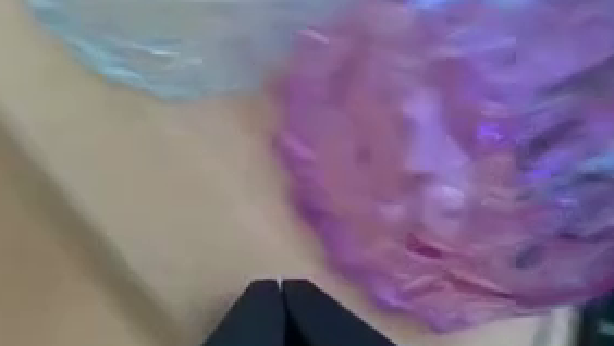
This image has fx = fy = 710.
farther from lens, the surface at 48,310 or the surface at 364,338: the surface at 48,310
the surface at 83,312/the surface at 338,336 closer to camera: the surface at 338,336
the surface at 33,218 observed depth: 9 inches
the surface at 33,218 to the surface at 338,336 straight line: 7 inches
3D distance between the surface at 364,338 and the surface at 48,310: 7 inches
